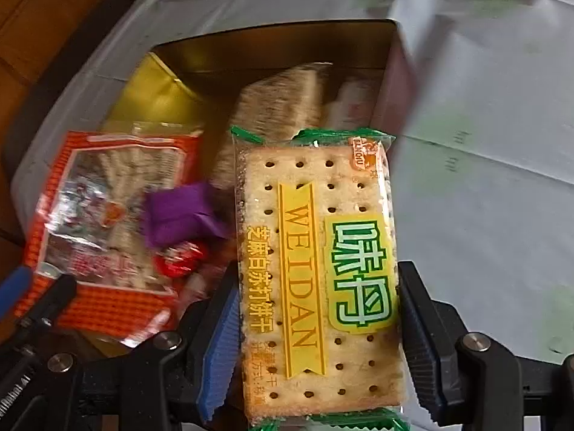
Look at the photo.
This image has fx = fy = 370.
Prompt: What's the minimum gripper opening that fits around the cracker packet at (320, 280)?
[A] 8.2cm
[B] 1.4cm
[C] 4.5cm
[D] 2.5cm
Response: C

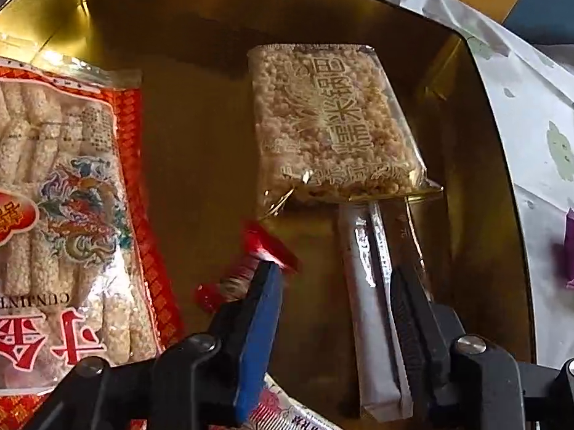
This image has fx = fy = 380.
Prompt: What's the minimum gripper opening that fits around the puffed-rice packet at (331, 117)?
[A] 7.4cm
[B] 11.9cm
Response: A

